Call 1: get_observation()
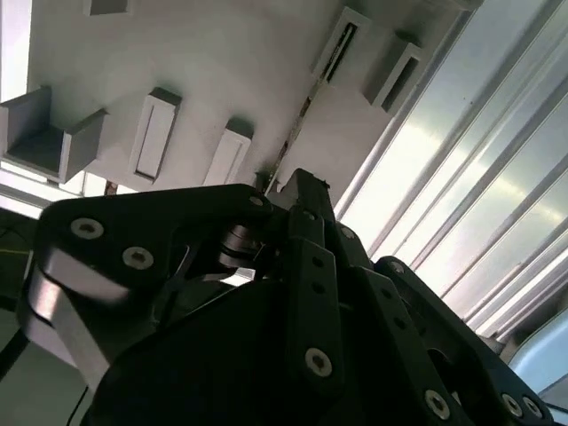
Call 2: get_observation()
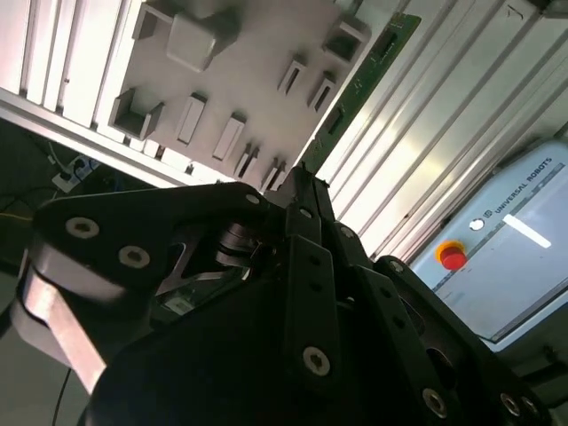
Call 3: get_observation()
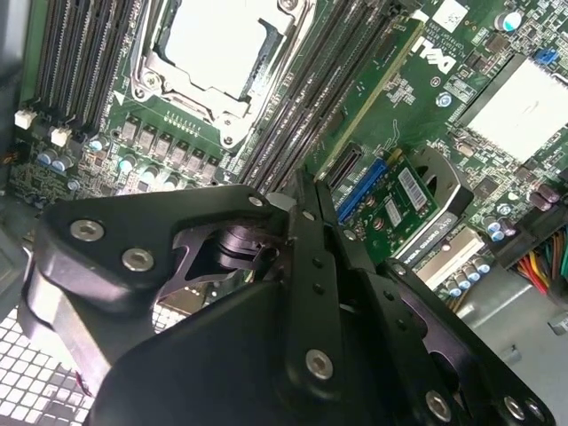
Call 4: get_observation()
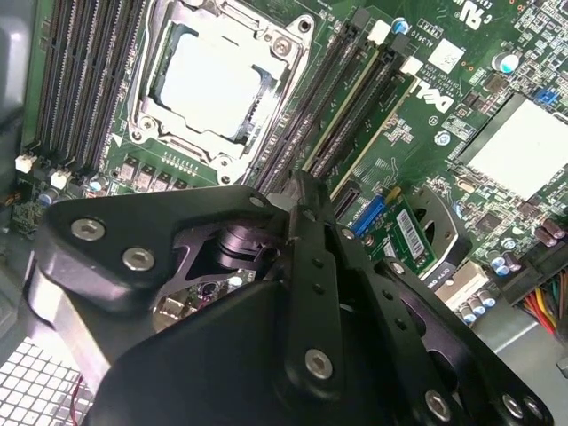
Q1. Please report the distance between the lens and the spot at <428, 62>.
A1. The range from the camera to the spot at <428, 62> is 17.1cm.

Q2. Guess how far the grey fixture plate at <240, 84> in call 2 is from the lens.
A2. The picture puts the grey fixture plate at <240, 84> in call 2 at a depth of 37.3cm.

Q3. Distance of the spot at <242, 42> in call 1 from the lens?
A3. Looking through the camera, the spot at <242, 42> in call 1 is about 19.4cm away.

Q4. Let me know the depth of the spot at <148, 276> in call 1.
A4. From the lens, the spot at <148, 276> in call 1 is about 7.1cm away.

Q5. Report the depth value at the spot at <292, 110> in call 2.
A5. Looking through the camera, the spot at <292, 110> in call 2 is about 38.7cm away.

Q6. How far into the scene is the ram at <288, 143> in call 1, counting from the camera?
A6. The distance between the lens and the ram at <288, 143> in call 1 is 22.3cm.

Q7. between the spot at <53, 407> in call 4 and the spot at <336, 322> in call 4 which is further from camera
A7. Ranking the spot at <53, 407> in call 4 and the spot at <336, 322> in call 4 by depth, the farther comes out as the spot at <53, 407> in call 4.

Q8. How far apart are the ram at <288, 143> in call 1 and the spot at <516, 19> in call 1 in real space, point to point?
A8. The vector from the ram at <288, 143> in call 1 to the spot at <516, 19> in call 1 has a length of 14.4cm.

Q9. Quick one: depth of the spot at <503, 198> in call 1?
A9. Seen from the camera, the spot at <503, 198> in call 1 lies at a depth of 25.1cm.

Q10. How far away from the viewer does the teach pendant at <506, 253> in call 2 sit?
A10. The distance between the camera and the teach pendant at <506, 253> in call 2 comes out to 45.3cm.

